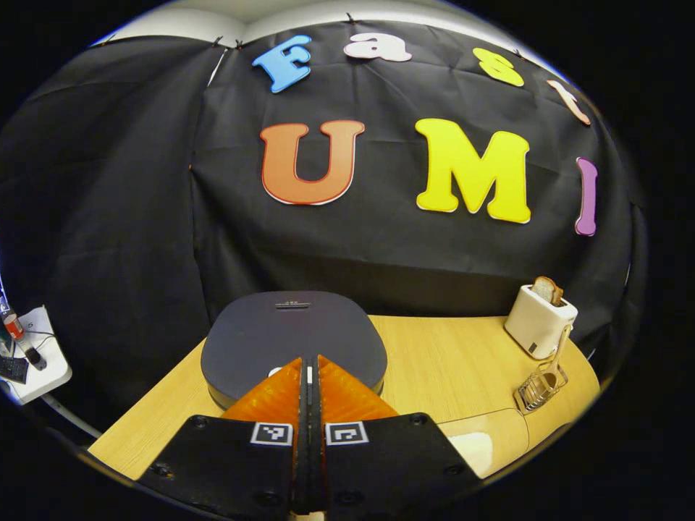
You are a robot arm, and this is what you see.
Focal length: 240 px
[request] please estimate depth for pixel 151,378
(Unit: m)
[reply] It's 0.523 m away.
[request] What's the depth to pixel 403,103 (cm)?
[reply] Close to 47.3 cm.
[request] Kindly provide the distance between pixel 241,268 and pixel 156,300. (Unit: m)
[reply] 0.340 m or so.
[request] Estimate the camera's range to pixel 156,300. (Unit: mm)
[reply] 558 mm.
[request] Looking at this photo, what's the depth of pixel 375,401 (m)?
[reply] It's 0.092 m away.
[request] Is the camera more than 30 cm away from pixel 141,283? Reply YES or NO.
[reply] YES
